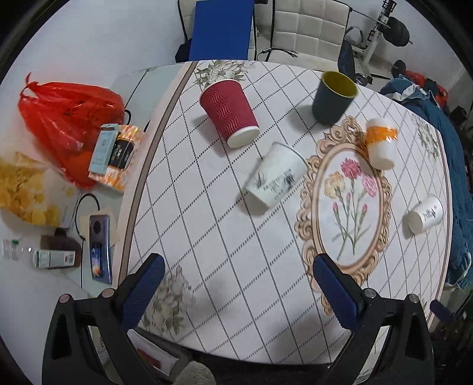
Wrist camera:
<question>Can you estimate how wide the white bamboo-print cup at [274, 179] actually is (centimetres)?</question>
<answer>6.0</answer>
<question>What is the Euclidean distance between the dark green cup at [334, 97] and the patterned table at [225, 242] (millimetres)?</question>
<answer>318</answer>
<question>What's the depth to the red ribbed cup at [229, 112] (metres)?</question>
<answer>0.277</answer>
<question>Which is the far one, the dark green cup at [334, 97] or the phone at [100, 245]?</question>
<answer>phone</answer>
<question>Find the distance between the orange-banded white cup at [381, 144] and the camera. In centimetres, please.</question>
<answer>25.2</answer>
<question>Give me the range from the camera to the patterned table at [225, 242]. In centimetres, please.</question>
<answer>30.7</answer>
